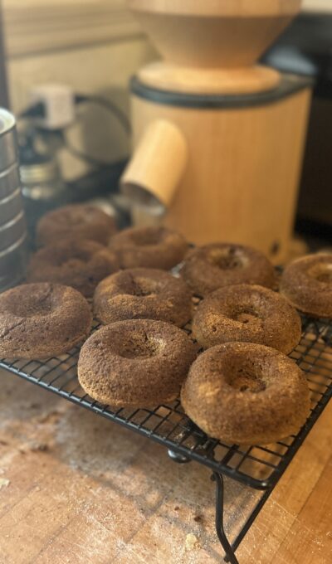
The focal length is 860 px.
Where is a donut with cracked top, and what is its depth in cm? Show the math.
Location: (135, 363)
Edge pixels: (78, 373), (196, 352)
Span in pixels = √((196 − 78)² + (373 − 352)²) = 120 px
True span ≈ 8.2 cm
Depth = focal length × true span ÷ span in pixels = 860 × 8.2 ÷ 120 = 58.8 cm
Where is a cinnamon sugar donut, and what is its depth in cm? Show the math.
Location: (246, 394)
Edge pixels: (184, 384), (309, 404)
Span in pixels = √((309 − 184)² + (404 − 384)²) = 127 px
True span ≈ 8.3 cm
Depth = focal length × true span ÷ span in pixels = 860 × 8.3 ÷ 127 = 56.2 cm
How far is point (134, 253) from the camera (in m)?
0.713
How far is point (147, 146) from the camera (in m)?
0.796
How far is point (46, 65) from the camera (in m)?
0.910
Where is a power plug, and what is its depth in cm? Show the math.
Location: (54, 105)
Edge pixels: (44, 84), (65, 127)
Span in pixels = √((65 − 44)² + (127 − 84)²) = 48 px
True span ≈ 5.0 cm
Depth = focal length × true span ÷ span in pixels = 860 × 5.0 ÷ 48 = 89.6 cm
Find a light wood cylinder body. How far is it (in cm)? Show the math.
Location: (235, 169)
Edge pixels: (134, 94), (286, 250)
Span in pixels = √((286 − 134)² + (250 − 94)²) = 218 px
True span ≈ 21.3 cm
Depth = focal length × true span ÷ span in pixels = 860 × 21.3 ÷ 218 = 84.0 cm
